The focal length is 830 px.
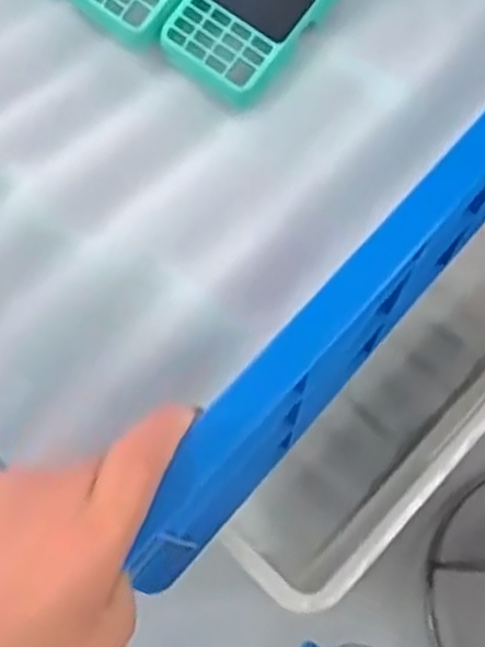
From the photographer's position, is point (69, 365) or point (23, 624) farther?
point (69, 365)

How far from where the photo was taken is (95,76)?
50.8 centimetres

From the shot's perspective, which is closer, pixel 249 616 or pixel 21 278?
pixel 21 278

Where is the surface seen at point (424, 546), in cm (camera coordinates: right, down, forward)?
(22.6, 27.5, 106.3)

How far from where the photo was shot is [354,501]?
38.80 inches

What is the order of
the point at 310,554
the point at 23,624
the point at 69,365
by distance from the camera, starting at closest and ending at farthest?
the point at 23,624 → the point at 69,365 → the point at 310,554

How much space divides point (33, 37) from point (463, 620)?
86.5cm

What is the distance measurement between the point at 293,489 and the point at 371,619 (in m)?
0.213

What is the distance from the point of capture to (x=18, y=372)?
45.5cm

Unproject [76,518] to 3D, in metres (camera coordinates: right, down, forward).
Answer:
(-0.055, 0.064, 0.283)

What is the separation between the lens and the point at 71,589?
275mm

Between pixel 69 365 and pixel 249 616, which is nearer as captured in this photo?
pixel 69 365

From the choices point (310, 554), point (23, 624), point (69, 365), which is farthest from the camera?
point (310, 554)

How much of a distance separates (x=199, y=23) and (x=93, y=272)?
0.168m

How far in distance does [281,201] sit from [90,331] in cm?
13.1

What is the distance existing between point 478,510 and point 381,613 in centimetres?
17.9

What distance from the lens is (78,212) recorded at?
1.550 ft

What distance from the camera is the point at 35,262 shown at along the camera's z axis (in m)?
0.465

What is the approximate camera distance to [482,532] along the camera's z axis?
1084 millimetres

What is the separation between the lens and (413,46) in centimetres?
49.3

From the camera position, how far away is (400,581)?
1059 mm

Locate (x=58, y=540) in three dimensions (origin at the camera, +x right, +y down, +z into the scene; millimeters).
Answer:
(-60, 70, 278)

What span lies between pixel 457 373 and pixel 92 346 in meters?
0.659
